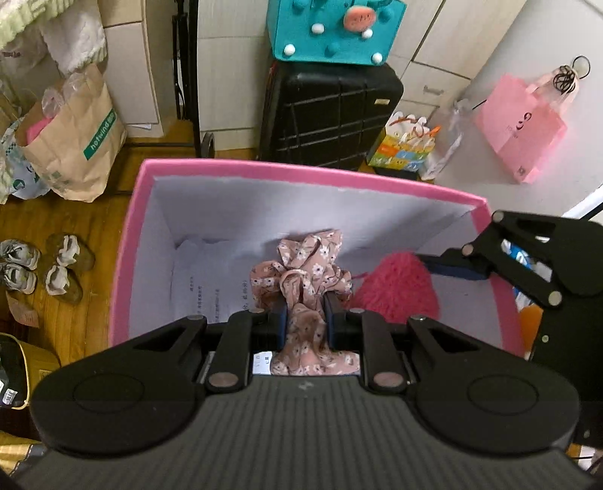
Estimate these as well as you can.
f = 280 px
the heart near 396,288 depth value - 0.15 m
the orange toy near 530,323 depth value - 0.21 m
the black suitcase near 332,113 depth value - 0.66 m
the teal felt bag near 334,27 depth value - 0.48 m
the pink bag near 524,124 depth value - 0.63 m
